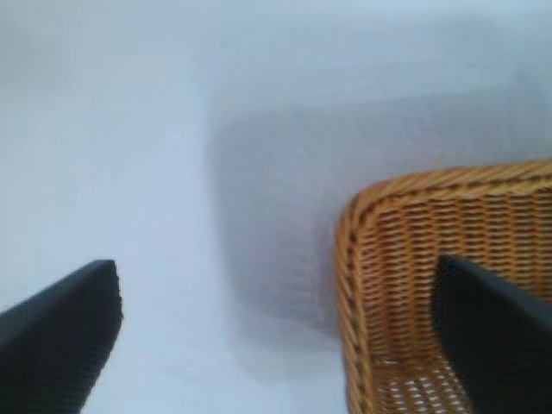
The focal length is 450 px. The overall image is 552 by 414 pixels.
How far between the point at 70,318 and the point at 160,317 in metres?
0.217

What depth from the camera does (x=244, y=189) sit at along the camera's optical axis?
303 mm

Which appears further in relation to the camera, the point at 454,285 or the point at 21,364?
the point at 454,285

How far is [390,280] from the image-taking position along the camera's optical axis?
0.324 metres

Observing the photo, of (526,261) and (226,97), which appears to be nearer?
(226,97)

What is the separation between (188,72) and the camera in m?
0.284

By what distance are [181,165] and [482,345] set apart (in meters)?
0.228

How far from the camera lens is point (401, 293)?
1.074 feet

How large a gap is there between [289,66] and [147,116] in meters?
0.097

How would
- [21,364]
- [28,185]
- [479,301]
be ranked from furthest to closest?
[28,185] > [479,301] > [21,364]

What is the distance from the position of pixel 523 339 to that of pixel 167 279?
250 millimetres

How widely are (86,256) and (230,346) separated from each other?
0.116 m

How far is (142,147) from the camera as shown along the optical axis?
285 mm

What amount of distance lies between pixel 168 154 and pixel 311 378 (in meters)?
0.194

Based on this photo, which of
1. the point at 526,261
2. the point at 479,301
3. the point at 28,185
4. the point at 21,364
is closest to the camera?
the point at 21,364

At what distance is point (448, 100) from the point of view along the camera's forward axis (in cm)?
32.0

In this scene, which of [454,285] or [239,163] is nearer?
[454,285]

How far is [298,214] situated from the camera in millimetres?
314

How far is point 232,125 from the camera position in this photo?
29.5 centimetres

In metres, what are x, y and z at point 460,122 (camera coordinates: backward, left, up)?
(-0.324, -0.129, 0.053)

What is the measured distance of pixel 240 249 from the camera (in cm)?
30.9

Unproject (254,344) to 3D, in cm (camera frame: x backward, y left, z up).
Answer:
(-32.1, 1.9, -10.7)

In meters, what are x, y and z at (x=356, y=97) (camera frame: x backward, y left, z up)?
(-0.309, -0.052, 0.068)
